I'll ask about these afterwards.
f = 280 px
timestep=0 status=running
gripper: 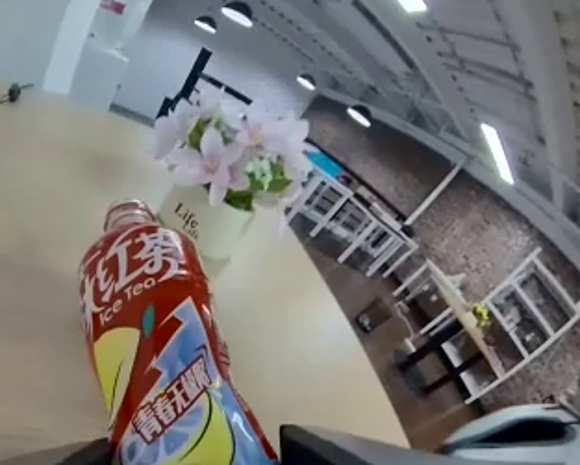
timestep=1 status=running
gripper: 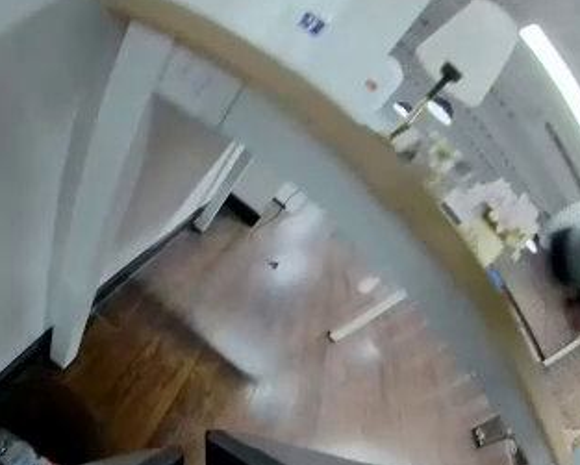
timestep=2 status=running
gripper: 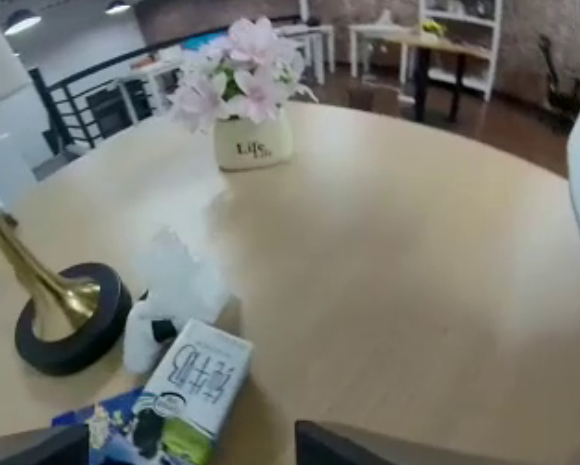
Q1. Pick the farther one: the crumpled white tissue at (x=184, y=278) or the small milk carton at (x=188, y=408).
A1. the crumpled white tissue

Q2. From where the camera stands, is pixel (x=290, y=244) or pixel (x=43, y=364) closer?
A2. pixel (x=43, y=364)

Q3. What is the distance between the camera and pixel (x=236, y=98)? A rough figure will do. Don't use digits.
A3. thirteen inches

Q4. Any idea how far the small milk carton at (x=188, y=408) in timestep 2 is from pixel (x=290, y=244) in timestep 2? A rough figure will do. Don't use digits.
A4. eight inches

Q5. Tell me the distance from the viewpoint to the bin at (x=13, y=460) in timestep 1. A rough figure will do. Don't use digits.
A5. eight inches

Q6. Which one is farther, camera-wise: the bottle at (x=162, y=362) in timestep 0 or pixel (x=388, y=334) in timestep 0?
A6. pixel (x=388, y=334) in timestep 0

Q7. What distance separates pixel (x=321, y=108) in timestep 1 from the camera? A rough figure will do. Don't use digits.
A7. eight inches

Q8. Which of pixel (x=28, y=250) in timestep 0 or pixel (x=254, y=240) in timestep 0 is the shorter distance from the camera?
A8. pixel (x=28, y=250) in timestep 0

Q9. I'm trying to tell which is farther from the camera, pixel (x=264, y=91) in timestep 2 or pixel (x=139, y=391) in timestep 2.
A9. pixel (x=264, y=91) in timestep 2

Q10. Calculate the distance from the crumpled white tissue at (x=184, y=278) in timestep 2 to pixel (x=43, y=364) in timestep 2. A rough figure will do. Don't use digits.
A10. six inches

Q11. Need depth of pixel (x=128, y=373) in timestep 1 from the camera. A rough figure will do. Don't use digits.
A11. twenty-four inches

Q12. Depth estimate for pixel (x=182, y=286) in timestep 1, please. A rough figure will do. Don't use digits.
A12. forty-one inches

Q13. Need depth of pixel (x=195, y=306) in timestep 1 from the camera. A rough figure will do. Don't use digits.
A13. thirty-nine inches

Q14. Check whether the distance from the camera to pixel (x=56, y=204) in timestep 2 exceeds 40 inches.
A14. no

